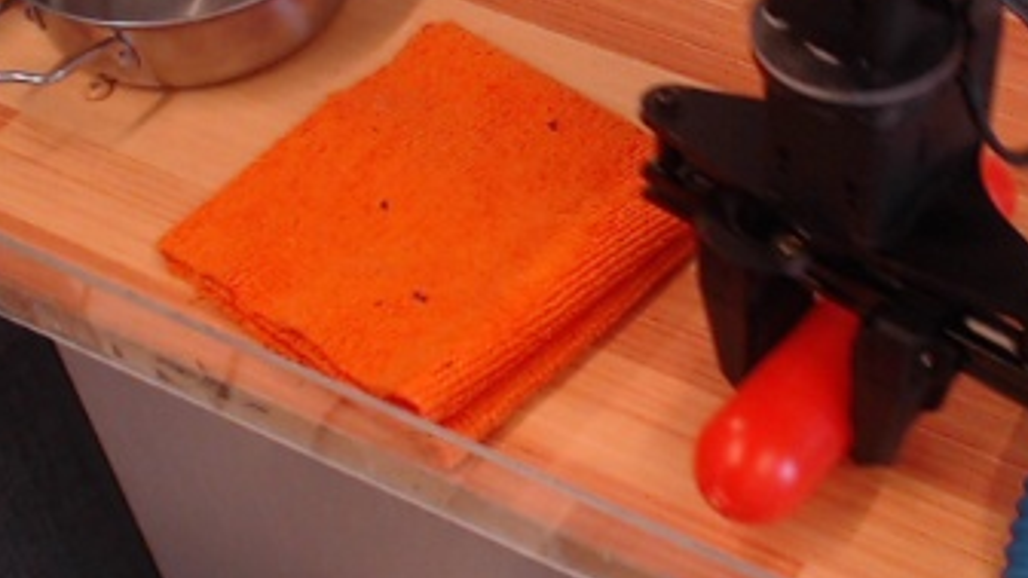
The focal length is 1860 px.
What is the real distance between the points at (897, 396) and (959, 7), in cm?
9.4
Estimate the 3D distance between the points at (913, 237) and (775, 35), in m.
0.054
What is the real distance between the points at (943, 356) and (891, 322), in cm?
1.6
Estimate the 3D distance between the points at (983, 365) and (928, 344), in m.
0.014
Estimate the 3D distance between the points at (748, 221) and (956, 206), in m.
0.047
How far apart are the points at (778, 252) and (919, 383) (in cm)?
4.3
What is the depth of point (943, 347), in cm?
38.0
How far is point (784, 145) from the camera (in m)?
0.365
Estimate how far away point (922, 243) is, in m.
0.369
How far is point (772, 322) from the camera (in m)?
0.422
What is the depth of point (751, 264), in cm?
39.5
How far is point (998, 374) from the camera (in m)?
0.375
